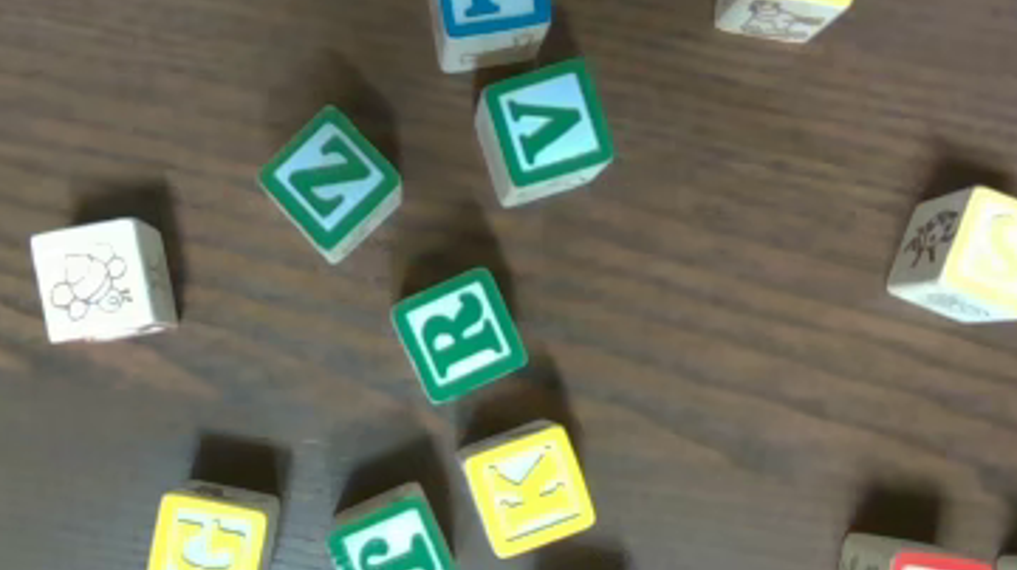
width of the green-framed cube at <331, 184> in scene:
3 cm.
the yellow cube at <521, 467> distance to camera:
26 cm.
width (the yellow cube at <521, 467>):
3 cm.
